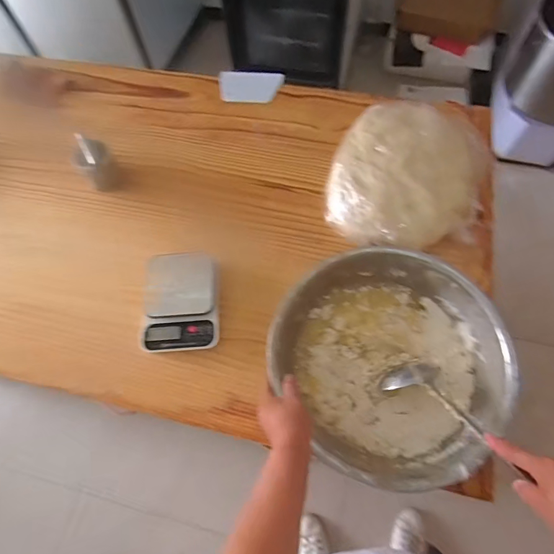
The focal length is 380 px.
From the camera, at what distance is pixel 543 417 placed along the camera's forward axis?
130.2 cm

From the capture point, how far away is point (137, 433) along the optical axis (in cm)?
146.2

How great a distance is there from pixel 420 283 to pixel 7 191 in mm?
802

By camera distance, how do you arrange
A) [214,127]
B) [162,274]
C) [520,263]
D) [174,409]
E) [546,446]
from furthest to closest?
1. [520,263]
2. [546,446]
3. [214,127]
4. [162,274]
5. [174,409]

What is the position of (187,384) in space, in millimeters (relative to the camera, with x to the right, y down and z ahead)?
(-144, 173, 613)

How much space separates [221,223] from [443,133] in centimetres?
46.4

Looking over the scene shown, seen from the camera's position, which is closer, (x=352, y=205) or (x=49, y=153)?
(x=352, y=205)

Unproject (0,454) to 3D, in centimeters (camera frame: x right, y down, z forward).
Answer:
(-94.2, 60.5, 130.5)

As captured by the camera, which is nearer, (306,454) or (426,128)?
(306,454)

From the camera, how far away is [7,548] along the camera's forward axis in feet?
3.95

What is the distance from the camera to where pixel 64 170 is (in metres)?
0.78

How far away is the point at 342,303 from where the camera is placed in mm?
637

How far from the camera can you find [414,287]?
639 mm

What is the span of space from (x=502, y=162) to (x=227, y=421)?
1.38 meters

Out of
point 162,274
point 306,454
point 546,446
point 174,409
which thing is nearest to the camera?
point 306,454

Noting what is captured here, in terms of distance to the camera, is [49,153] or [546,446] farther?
[546,446]

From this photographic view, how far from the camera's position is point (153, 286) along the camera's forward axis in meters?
0.66

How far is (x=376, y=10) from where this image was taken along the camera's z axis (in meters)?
1.50

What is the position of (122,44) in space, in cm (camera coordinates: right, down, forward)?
(-66.3, -99.8, 163.8)

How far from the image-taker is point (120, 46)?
163.9cm

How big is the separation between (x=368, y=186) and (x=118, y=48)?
1.50 metres

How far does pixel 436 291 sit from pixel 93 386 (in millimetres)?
563

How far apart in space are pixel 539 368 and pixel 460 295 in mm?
978
